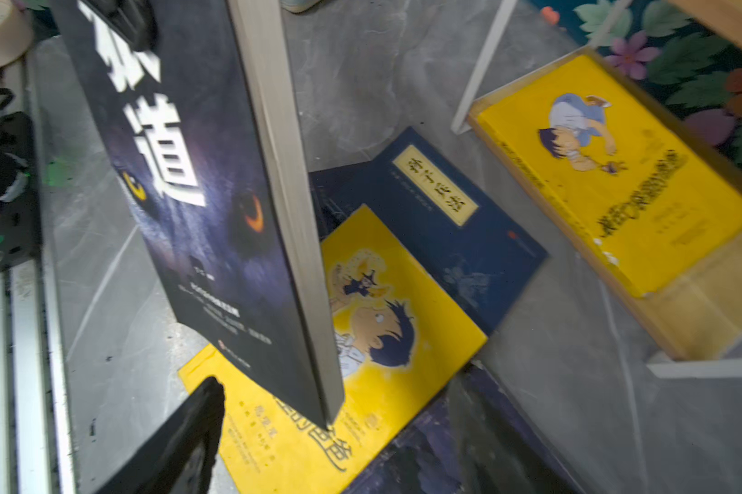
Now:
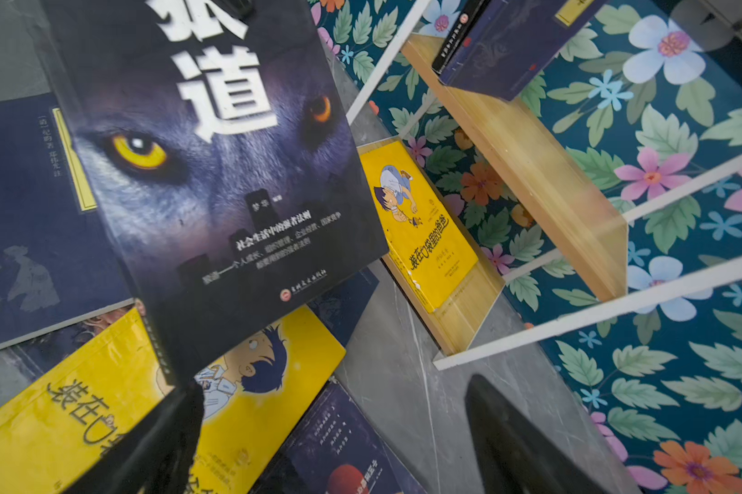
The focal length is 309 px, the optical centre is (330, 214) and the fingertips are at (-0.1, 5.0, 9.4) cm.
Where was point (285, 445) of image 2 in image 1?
[418, 420]
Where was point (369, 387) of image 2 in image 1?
[533, 379]
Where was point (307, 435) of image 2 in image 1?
[445, 416]
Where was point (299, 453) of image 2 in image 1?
[435, 432]
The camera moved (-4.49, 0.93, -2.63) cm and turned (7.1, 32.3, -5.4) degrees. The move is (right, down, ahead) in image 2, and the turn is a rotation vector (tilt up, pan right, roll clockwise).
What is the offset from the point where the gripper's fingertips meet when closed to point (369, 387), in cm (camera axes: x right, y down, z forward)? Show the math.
In image 1: (533, 379)
Lens distortion: small
With the camera's turn undone = (533, 379) rotated by (-7.1, -32.3, 5.4) degrees = (326, 409)
Parallax in x = 326 - 369 = -43 px
Pixels from centre = 326 - 330 = -4 px
Depth = (focal length * move right - pixels from centre * move ahead) / parallax = (309 * (-4.49) - (-4) * (-2.63)) / (-43) = (-1387.41 - 10.52) / (-43) = -1397.93 / (-43) = 32.5 cm
Right of the camera: about 4.1 cm
Down from the camera: about 17.1 cm
Offset = (right, down, depth) - fingertips = (4.1, 17.1, 32.5) - (-0.1, 5.0, 9.4) = (4.2, 12.1, 23.1) cm
Would the fingertips close on that exact spot? no
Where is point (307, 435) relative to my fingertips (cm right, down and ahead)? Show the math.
In image 1: (445, 416)
Lens distortion: small
With the camera's turn undone = (445, 416) rotated by (-7.1, -32.3, 5.4) degrees = (244, 471)
Parallax in x = 244 - 307 = -63 px
Pixels from centre = 244 - 330 = -86 px
Depth = (focal length * move right - pixels from centre * move ahead) / parallax = (309 * (-4.49) - (-86) * (-2.63)) / (-63) = (-1387.41 - 226.18) / (-63) = -1613.59 / (-63) = 25.6 cm
Right of the camera: about -2.0 cm
Down from the camera: about 17.2 cm
Offset = (right, down, depth) - fingertips = (-2.0, 17.2, 25.6) - (-0.1, 5.0, 9.4) = (-1.9, 12.2, 16.2) cm
Would the fingertips close on that exact spot? no
